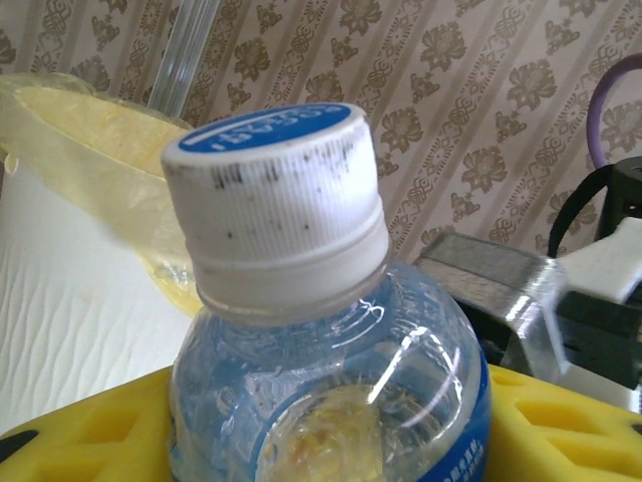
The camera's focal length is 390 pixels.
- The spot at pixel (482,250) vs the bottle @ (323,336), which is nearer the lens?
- the bottle @ (323,336)
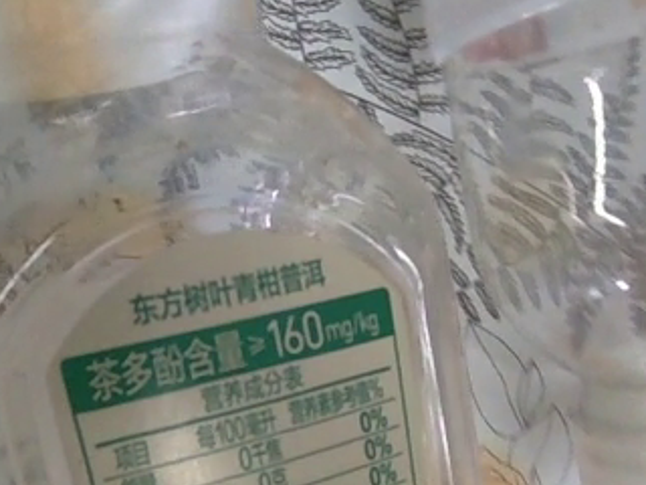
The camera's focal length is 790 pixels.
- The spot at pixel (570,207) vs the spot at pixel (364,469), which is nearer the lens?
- the spot at pixel (364,469)
